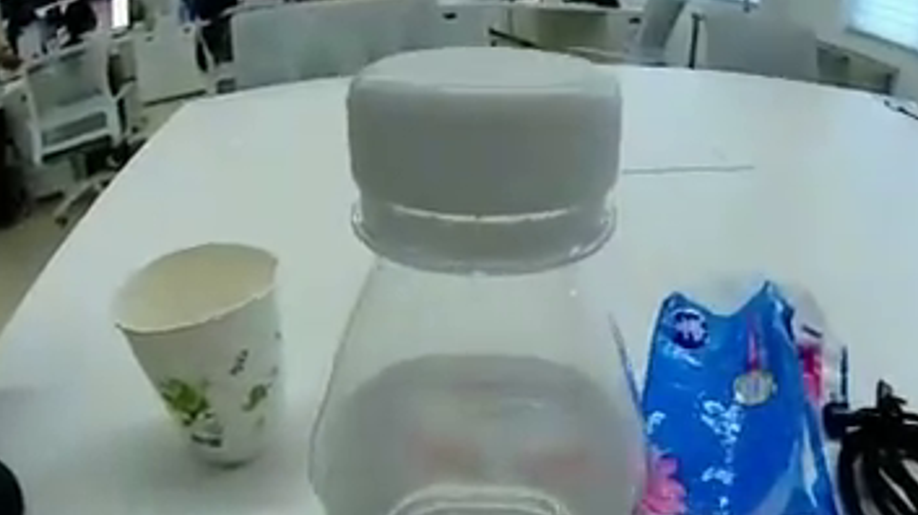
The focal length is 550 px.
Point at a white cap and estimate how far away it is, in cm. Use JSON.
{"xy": [485, 149], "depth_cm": 5.2}
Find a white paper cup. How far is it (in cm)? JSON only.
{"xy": [196, 349], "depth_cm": 17.8}
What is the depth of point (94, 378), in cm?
26.1
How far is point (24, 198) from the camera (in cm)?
234.1
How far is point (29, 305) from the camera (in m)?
0.323
